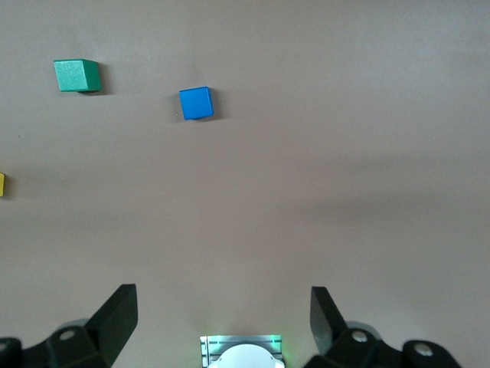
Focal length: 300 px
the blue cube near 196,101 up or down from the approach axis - up
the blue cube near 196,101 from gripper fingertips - 40.5 centimeters
